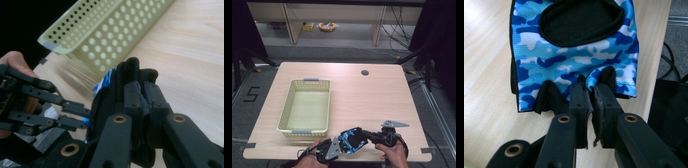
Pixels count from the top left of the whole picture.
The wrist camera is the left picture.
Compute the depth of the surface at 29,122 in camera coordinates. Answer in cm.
Roughly 17.8cm.
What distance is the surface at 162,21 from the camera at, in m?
Roughly 0.287m.
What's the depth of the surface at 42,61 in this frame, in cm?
Roughly 52.3cm.
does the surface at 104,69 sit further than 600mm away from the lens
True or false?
False.
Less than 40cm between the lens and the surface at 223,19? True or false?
True.
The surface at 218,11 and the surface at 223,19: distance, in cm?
Roughly 2.5cm.
